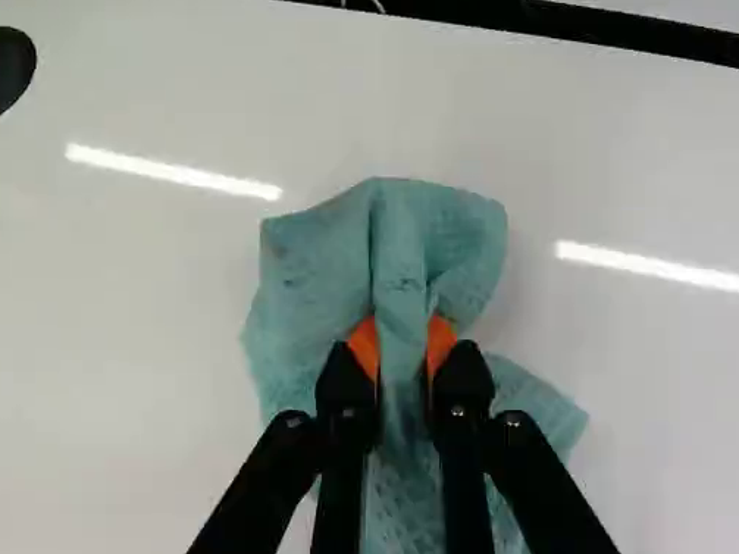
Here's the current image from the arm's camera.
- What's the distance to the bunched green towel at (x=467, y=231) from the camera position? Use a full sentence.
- In this image, the depth of the bunched green towel at (x=467, y=231) is roughly 184 millimetres.
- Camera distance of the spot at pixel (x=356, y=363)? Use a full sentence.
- Judging by eye, the spot at pixel (x=356, y=363) is 150 millimetres from the camera.
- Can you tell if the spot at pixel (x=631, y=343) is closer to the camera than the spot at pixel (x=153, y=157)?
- yes
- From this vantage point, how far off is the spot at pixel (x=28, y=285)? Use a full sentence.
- The spot at pixel (x=28, y=285) appears at a camera distance of 242 millimetres.
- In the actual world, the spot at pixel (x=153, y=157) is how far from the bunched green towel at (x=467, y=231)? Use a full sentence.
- Going straight from the spot at pixel (x=153, y=157) to the bunched green towel at (x=467, y=231) covers 219 millimetres.
